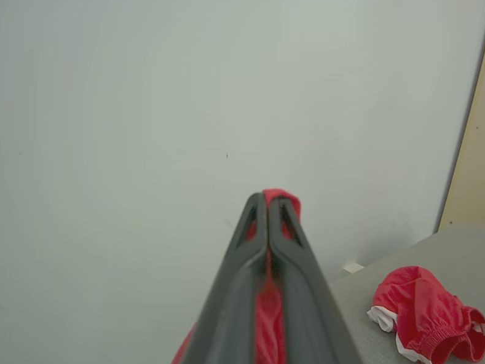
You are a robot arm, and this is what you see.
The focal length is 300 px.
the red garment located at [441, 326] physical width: 123 millimeters
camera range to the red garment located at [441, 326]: 435 millimeters
